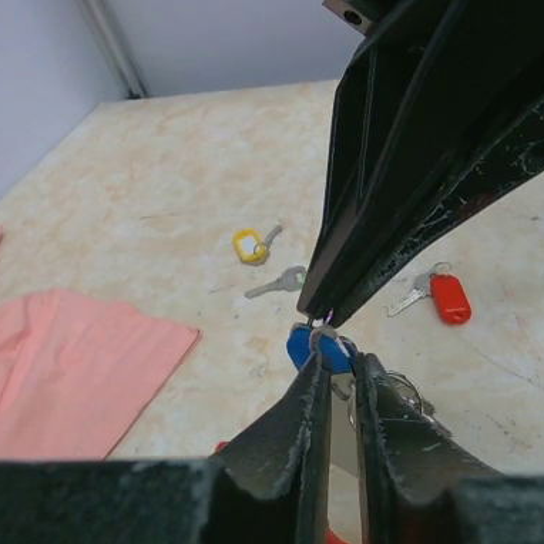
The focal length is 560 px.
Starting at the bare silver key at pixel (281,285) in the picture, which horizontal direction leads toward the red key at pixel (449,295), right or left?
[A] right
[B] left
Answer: A
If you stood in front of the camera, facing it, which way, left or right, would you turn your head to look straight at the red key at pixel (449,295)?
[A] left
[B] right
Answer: A
